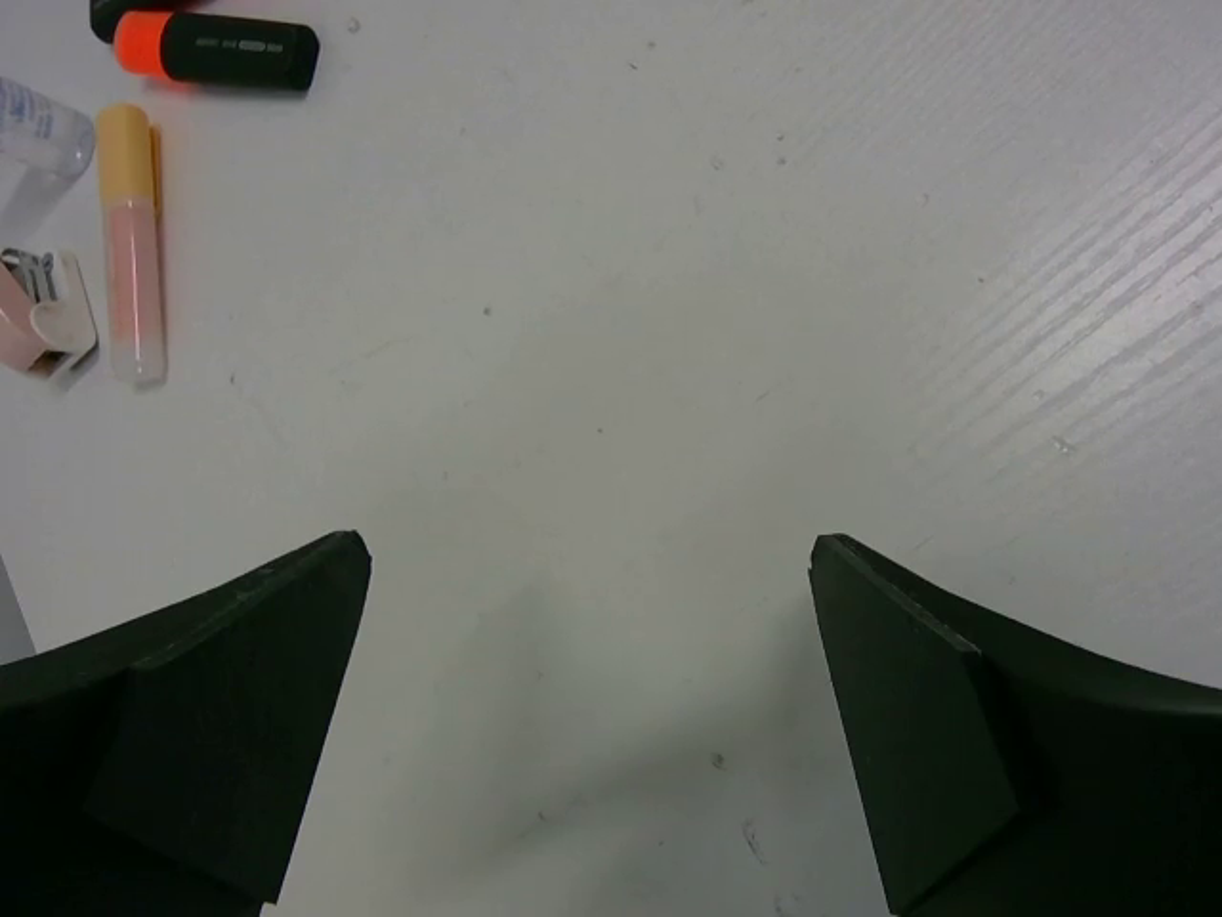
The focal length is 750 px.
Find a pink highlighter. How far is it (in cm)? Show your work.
Pixel: (125, 134)
Endpoints: (125, 105), (140, 385)
Apparent size = √((140 − 125)² + (385 − 105)²) = 280 px
Real size ≈ 11.8 cm
Depth = focal length × real size ÷ apparent size = 750 × 11.8 ÷ 280 = 31.6 cm
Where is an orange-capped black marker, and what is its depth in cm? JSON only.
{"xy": [201, 48], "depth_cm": 29.0}
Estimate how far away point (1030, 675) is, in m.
0.078
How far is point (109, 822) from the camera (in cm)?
7.5
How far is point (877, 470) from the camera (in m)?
0.186
